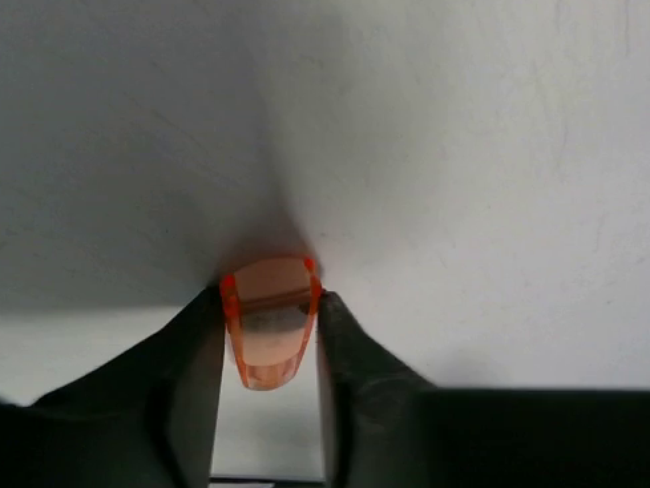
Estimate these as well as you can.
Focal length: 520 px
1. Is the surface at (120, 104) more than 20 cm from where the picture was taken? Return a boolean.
false
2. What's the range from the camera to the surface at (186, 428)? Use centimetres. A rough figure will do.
The surface at (186, 428) sits about 9 cm away.
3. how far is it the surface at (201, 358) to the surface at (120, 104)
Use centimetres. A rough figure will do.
5 cm
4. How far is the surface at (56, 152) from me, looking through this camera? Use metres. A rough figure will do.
0.09 m from the camera.
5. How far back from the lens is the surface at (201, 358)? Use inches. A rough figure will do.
Roughly 4 in from the viewpoint.
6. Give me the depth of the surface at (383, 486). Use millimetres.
It's 49 mm away.
